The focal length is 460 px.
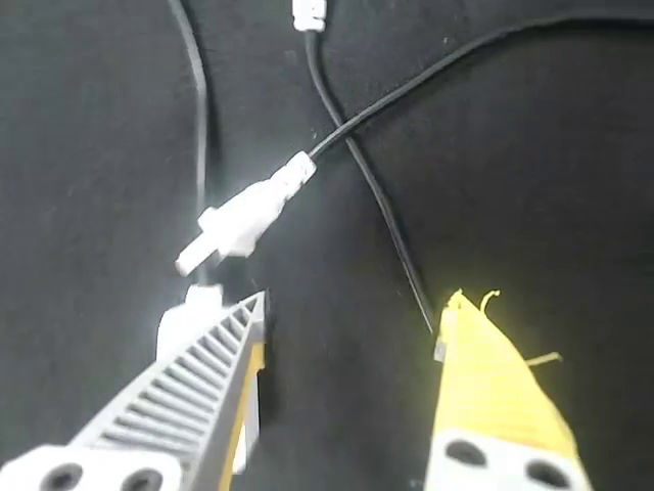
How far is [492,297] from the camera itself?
13.7 centimetres

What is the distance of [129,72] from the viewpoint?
0.152 meters

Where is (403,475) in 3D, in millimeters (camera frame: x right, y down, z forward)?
(28, 73, 146)

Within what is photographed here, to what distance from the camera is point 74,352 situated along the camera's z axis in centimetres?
16.6

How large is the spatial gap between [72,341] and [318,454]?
3.72 inches

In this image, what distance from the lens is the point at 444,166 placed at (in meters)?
0.136

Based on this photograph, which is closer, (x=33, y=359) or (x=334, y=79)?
(x=334, y=79)

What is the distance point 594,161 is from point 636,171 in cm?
1.1

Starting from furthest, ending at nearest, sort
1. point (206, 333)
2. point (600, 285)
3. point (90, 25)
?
point (90, 25), point (600, 285), point (206, 333)

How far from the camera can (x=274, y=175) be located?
141 mm

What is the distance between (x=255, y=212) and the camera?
13.5 cm

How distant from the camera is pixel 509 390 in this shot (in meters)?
0.089

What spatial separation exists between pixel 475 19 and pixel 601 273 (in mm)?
80

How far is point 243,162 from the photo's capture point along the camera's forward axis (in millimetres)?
147

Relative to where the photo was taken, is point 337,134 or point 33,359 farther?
point 33,359

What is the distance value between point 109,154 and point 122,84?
0.92 inches

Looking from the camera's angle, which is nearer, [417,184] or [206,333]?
[206,333]

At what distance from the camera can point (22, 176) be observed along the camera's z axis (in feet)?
0.534

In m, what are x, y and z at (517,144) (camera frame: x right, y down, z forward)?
(0.058, -0.027, 0.133)

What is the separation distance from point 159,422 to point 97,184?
0.334ft

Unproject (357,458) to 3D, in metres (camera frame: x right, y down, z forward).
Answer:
(0.013, 0.069, 0.147)

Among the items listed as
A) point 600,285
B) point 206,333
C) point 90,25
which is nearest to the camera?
point 206,333

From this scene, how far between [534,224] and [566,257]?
0.013 meters
